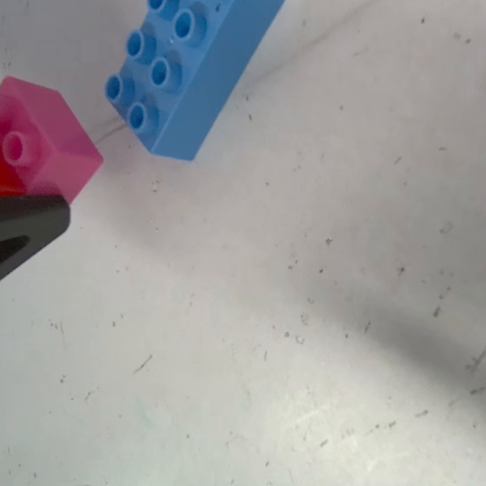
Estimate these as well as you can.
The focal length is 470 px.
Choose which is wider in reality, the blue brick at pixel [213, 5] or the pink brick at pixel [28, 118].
blue brick

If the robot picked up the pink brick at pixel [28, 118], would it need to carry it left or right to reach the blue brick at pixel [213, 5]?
right

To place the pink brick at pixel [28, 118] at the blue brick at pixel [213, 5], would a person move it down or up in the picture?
up

